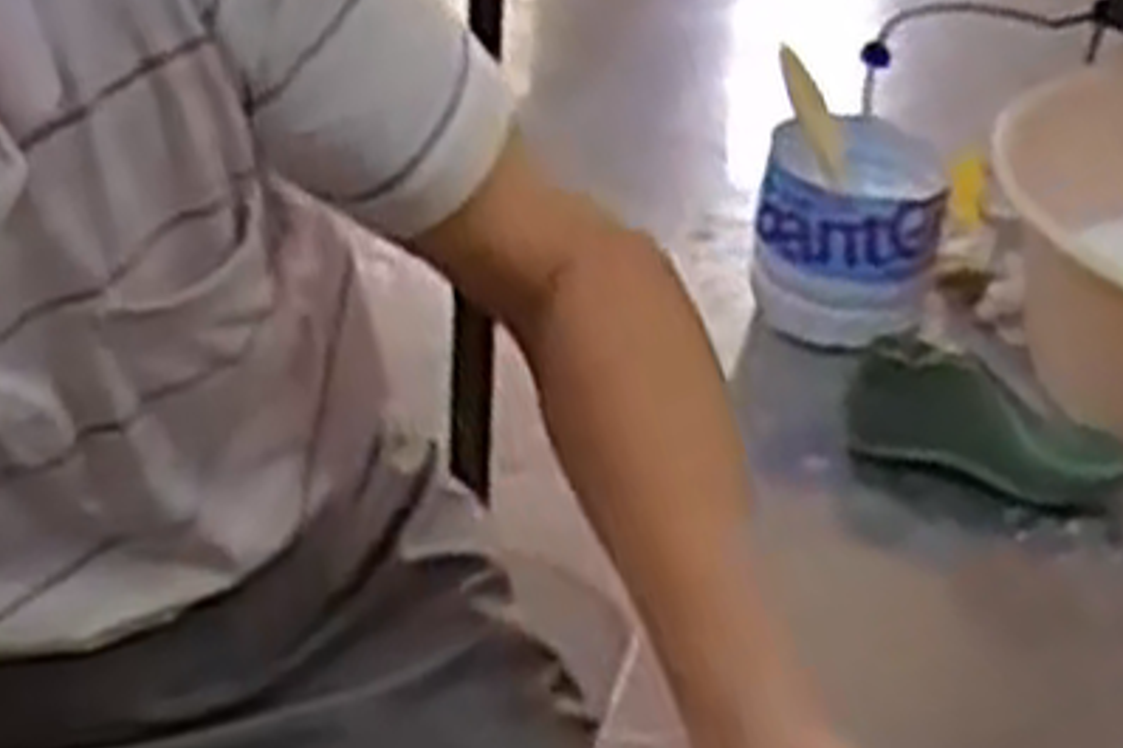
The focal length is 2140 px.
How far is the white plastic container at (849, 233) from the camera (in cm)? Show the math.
Endpoints: (849, 114), (849, 350)
True size ≈ 13.3 cm
Size in the image = 350 - 114 = 236 px
Distance from the camera = focal length * true size / size in the image = 2140 * 13.3 / 236 = 120.6 cm
